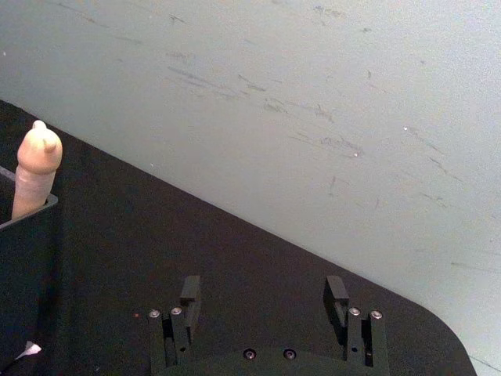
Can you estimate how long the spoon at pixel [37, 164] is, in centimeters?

4.5 centimeters

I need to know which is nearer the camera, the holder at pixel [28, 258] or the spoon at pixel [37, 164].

the spoon

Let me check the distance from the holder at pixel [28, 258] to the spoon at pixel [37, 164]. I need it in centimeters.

5.7 centimeters

